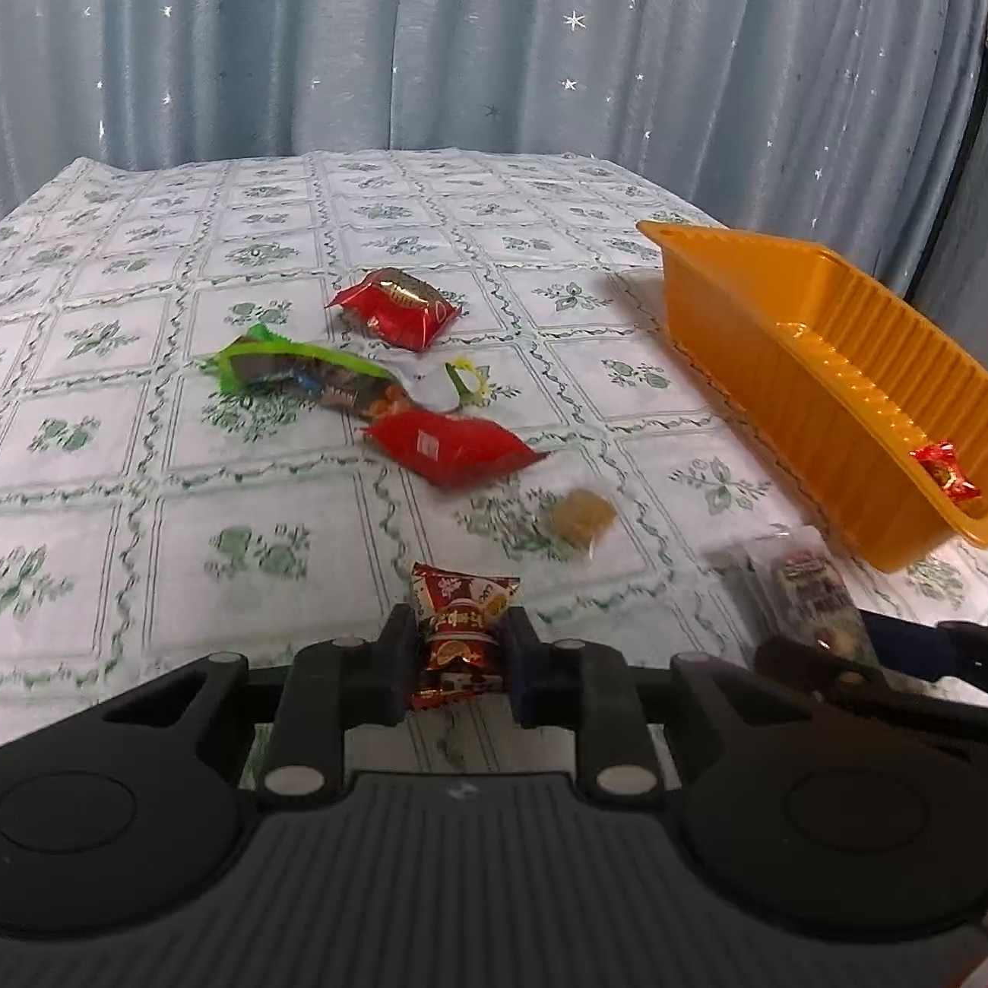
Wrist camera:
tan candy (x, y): (x=579, y=517)
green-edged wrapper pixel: (x=294, y=373)
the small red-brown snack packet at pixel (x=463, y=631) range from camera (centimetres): 14
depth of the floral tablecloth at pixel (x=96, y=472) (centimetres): 21
